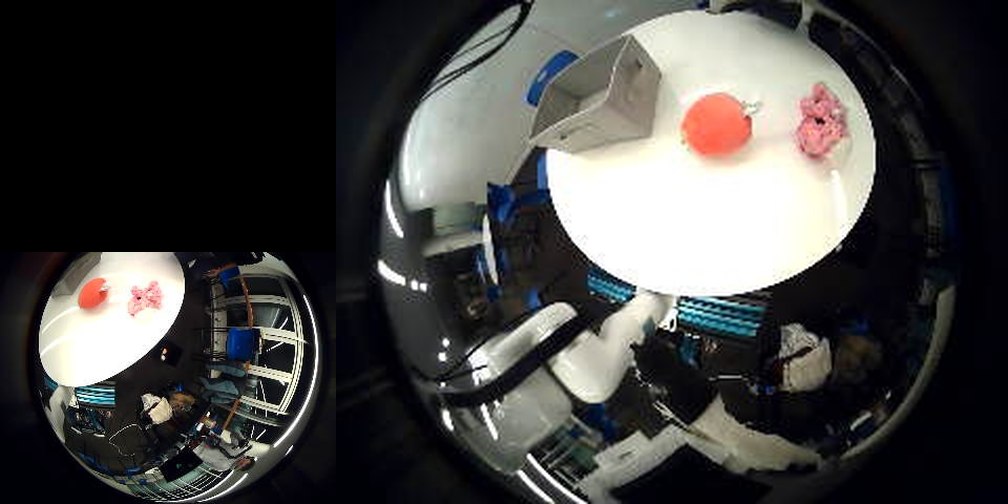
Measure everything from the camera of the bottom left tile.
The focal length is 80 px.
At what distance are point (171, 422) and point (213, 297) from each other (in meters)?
3.362

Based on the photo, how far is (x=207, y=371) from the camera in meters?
2.202

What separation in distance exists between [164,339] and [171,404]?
37.11 inches

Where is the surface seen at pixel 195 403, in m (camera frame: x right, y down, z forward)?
(0.301, 0.727, 1.153)

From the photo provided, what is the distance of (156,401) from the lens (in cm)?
94.2

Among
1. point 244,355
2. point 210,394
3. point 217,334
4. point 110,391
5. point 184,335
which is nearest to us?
point 110,391

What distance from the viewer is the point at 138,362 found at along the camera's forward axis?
954mm

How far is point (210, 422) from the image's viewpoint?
0.592 metres

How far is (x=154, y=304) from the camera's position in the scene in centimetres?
26.4

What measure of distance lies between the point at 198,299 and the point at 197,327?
0.712m

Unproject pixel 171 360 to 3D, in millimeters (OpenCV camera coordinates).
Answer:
(-81, 17, 1080)

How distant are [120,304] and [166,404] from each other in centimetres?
116.3

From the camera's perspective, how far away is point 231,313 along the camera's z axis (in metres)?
1.845

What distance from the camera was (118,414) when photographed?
793mm

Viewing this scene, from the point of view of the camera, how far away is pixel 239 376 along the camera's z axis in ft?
2.943

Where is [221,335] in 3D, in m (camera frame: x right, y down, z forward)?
(1.333, -0.716, 2.078)

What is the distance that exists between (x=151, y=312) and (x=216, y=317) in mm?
2444

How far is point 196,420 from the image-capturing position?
61.9cm

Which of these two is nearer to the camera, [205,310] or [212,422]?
[212,422]

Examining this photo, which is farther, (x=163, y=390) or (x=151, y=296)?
(x=163, y=390)

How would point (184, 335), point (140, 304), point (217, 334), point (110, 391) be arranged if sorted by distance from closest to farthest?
point (140, 304), point (110, 391), point (184, 335), point (217, 334)

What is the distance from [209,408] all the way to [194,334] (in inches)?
54.56

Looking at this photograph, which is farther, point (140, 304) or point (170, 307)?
point (170, 307)
